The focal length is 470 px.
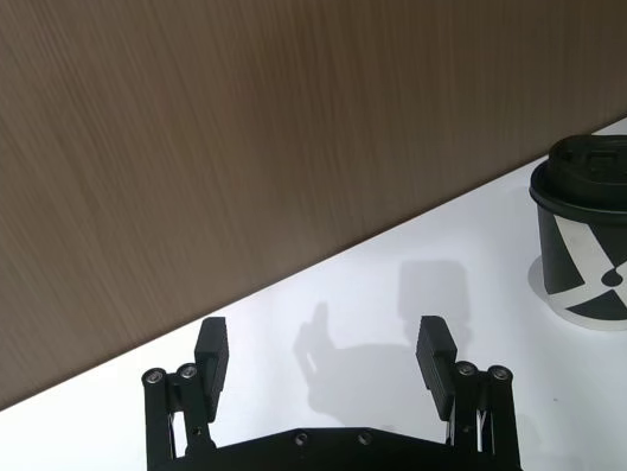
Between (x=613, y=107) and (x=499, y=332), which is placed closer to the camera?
(x=499, y=332)

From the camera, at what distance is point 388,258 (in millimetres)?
420

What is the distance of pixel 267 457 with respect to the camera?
0.113 m

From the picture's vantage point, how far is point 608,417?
9.24 inches

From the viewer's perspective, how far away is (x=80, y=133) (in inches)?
11.93

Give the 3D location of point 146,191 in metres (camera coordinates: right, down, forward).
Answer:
(-0.122, -0.032, 0.339)

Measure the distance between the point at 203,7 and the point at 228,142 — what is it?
0.094 m

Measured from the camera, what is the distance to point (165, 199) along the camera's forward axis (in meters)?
0.348

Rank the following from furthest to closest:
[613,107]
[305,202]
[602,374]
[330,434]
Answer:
[613,107] → [305,202] → [602,374] → [330,434]

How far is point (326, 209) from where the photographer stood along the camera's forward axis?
0.421 m

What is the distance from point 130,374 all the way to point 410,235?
27.3cm

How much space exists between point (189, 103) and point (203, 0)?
0.223 feet

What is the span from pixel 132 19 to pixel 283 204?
178 mm

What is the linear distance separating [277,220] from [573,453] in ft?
0.868

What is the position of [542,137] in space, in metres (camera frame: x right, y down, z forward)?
(0.256, -0.110, 0.523)

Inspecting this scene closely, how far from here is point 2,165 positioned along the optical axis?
29.0 centimetres

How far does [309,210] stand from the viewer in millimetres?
413

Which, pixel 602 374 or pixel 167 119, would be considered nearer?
pixel 602 374

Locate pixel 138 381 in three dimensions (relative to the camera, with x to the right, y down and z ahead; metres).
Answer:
(-0.133, 0.110, 0.349)

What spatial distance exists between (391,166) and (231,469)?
36.1 cm

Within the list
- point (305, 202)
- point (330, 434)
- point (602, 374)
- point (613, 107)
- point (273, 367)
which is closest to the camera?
point (330, 434)

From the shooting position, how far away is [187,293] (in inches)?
15.35

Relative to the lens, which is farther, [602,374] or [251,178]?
[251,178]
